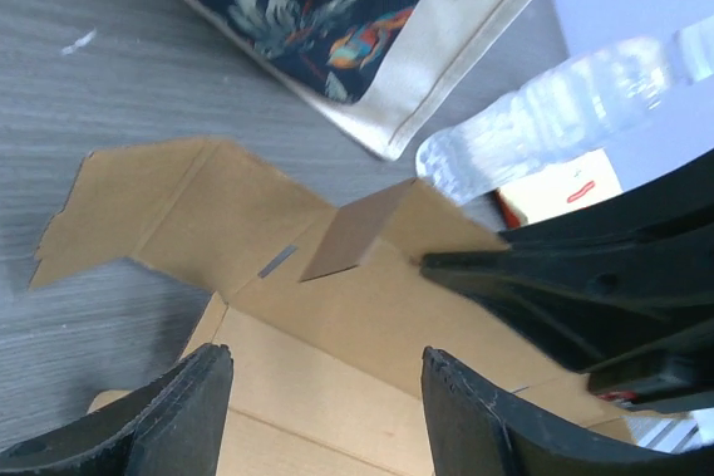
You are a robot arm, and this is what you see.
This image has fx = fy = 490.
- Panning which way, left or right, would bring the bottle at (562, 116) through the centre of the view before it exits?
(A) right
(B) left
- (A)
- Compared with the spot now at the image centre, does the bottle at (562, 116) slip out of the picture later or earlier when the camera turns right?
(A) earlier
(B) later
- (B)
